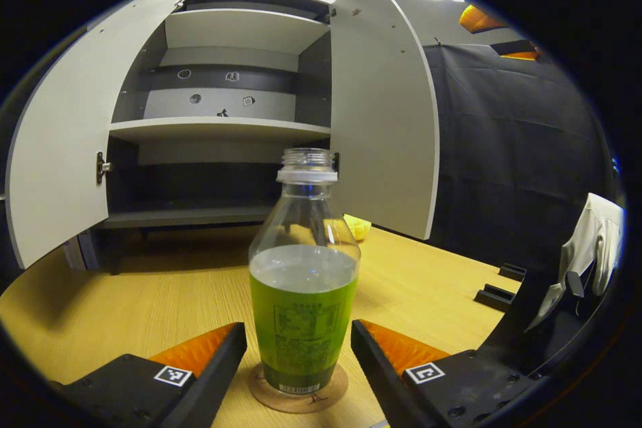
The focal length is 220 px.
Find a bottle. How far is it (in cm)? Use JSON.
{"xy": [305, 252], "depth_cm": 11.2}
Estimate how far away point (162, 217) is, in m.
0.35
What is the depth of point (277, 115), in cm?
63.5
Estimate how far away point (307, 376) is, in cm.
12.4
